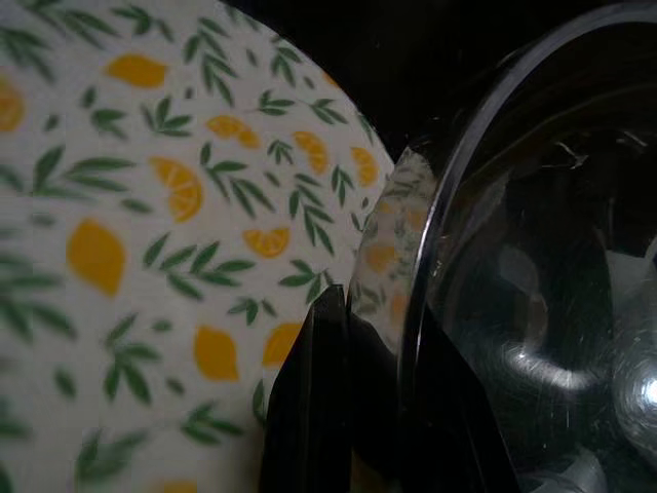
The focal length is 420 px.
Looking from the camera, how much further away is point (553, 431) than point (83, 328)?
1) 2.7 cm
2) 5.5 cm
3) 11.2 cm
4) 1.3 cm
1
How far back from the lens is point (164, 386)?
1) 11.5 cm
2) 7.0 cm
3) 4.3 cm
1
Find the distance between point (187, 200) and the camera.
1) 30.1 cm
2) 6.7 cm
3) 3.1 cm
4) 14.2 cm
4
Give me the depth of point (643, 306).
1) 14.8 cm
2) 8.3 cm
1
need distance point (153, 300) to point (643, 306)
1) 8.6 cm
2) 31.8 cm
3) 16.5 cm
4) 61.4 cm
3
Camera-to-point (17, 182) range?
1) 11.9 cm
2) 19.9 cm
1
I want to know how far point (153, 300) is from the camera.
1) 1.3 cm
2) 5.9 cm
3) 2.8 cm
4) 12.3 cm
4
